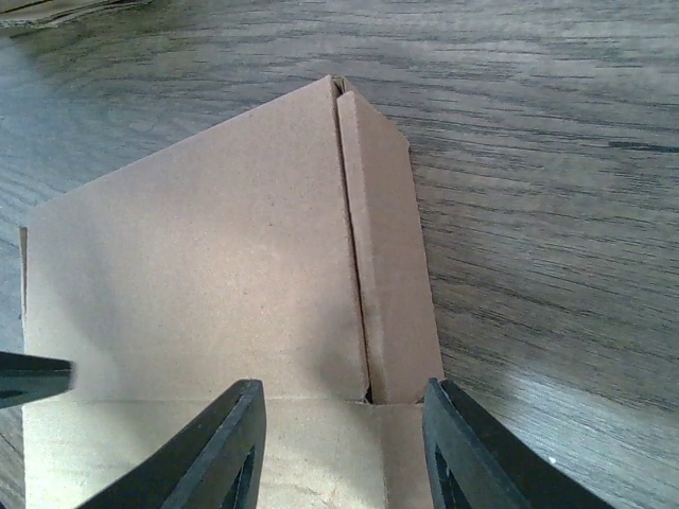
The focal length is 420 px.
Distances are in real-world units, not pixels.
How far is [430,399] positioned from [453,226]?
0.076 metres

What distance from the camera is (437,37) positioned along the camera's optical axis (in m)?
0.156

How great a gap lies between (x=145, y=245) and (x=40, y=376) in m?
0.053

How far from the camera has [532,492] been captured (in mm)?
52

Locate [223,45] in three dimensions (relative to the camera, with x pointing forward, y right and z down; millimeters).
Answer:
(210, -58, -107)

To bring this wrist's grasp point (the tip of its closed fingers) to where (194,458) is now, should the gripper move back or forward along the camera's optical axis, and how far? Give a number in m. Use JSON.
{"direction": "back", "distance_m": 0.035}

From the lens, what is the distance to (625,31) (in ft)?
0.415

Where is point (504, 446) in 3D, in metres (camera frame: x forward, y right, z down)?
(0.063, 0.026, 0.030)

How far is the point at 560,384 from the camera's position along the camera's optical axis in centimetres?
13.2

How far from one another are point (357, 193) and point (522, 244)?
0.212 ft

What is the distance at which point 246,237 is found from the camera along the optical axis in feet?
0.417

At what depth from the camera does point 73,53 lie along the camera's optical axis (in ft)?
0.912

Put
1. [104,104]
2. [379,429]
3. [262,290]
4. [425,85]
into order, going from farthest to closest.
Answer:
[104,104] → [425,85] → [262,290] → [379,429]

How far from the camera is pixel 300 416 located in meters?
0.113

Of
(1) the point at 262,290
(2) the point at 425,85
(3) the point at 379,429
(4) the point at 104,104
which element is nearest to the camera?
(3) the point at 379,429

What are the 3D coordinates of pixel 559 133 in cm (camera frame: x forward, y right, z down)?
(13.4, 7.3, -4.0)

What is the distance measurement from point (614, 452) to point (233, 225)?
0.445 feet

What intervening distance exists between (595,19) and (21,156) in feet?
1.197

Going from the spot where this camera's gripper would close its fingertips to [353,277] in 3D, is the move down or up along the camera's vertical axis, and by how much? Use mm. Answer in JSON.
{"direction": "up", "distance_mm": 28}

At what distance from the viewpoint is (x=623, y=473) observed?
0.123m

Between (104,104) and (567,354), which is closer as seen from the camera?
(567,354)

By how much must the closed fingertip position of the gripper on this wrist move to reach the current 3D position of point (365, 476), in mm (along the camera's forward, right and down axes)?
(8, 5, 21)

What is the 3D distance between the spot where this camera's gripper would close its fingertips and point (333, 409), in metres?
0.015

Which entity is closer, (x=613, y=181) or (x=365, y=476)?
(x=365, y=476)

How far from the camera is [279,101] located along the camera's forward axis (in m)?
0.126

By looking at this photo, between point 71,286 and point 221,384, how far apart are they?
0.093 m
